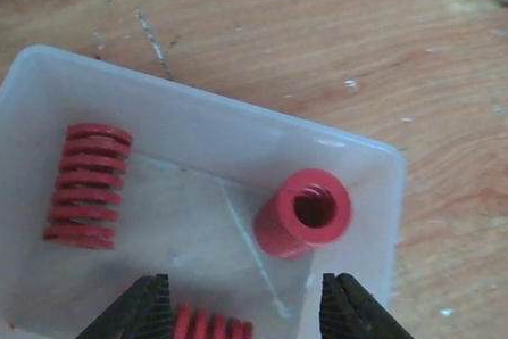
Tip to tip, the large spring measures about 52 millimetres.
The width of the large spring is 29 millimetres.
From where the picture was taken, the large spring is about 186 millimetres away.
